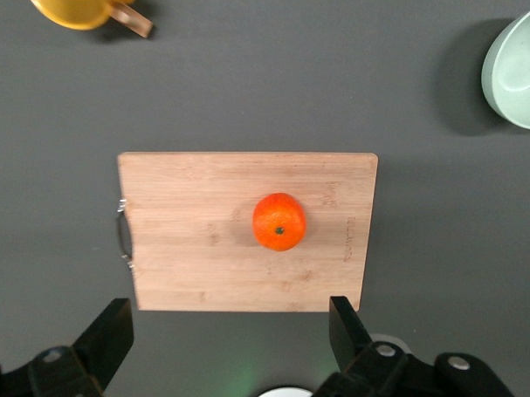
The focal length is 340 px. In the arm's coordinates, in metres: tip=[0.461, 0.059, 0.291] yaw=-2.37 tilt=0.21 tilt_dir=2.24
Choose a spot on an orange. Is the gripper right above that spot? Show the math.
Orange: at (278, 222)
Where the gripper would land: (249, 174)
Gap right in the picture ≈ 0.035 m
Gap up in the picture ≈ -0.045 m
Picture right, in the arm's axes = (cos(yaw), sin(yaw)) = (cos(-2.37), sin(-2.37)) = (-0.717, -0.697)
Picture up, in the arm's axes = (-sin(yaw), cos(yaw)) = (0.697, -0.717)
Move = gap right * picture right + gap up * picture up = 0.035 * (-0.717, -0.697) + (-0.045) * (0.697, -0.717) = (-0.056, 0.008) m
Goal = tip + move = (0.461, 0.059) + (-0.056, 0.008) = (0.405, 0.067) m
Distance to move = sqrt((-0.056)^2 + 0.008^2) = 0.057 m
Lined up (within 0.02 m)? 0.057 >= 0.02, so no
